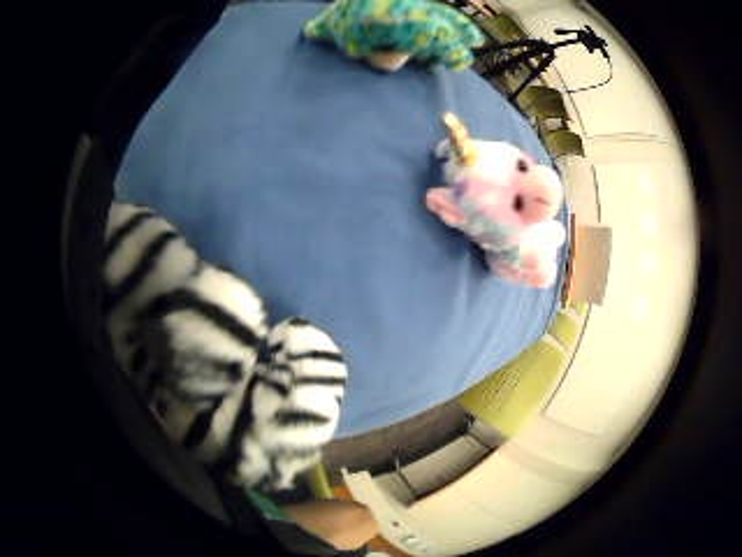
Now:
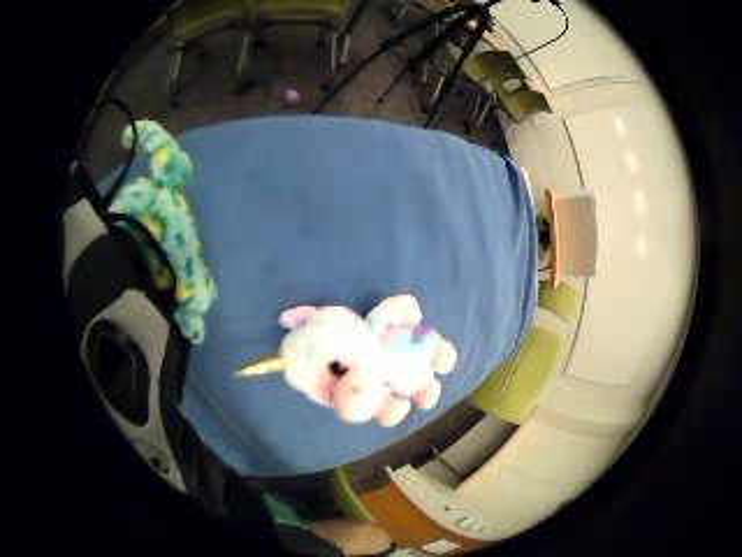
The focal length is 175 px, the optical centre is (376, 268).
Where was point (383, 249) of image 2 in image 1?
hidden
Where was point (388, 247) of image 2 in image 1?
hidden
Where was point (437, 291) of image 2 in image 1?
hidden
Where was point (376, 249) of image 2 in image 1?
hidden
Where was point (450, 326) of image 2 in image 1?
hidden
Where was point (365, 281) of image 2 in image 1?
hidden
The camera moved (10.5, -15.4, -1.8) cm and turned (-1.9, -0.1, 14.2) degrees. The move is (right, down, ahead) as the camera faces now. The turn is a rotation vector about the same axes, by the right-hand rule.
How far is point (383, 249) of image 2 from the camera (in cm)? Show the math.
In image 1: hidden, so can't triangulate
Depth by eye ≈ 16.3 cm
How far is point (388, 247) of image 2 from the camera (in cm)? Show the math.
In image 1: hidden, so can't triangulate
Depth by eye ≈ 16.4 cm
